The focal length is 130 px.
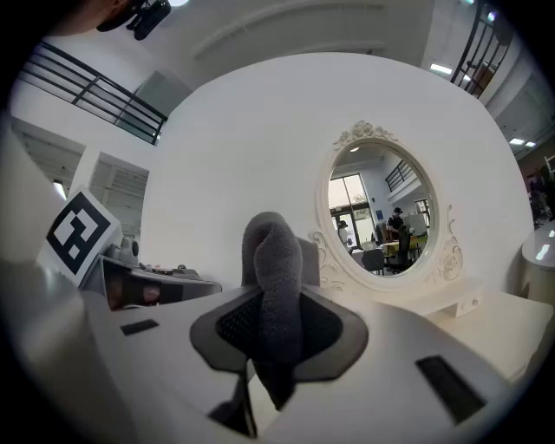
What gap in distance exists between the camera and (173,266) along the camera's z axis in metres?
0.82

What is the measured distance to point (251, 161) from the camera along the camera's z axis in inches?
26.50

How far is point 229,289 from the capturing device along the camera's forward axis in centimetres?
62.4

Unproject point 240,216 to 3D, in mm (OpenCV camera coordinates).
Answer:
(-200, -20, 653)

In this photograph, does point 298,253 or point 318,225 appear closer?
point 298,253

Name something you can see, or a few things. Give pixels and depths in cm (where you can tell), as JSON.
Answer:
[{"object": "oval mirror", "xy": [381, 212]}, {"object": "marker cube", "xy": [80, 232]}, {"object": "dark grey cloth", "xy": [275, 291], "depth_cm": 8.7}]

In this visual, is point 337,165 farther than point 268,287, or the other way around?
point 337,165

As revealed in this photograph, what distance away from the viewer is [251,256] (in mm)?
104

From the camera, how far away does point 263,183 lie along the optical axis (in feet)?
2.07

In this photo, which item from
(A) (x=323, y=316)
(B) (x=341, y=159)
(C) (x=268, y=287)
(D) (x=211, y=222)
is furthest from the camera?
(D) (x=211, y=222)

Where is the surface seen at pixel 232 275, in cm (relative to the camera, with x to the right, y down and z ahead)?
(-24.2, 28.4, 62.7)

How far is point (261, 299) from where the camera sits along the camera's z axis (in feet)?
0.29

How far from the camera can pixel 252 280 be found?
101mm

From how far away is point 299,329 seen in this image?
0.269ft

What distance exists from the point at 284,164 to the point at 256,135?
0.29m

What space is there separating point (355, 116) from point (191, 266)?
1293mm

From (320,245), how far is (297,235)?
0.11 m

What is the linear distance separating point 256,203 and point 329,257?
0.41 metres
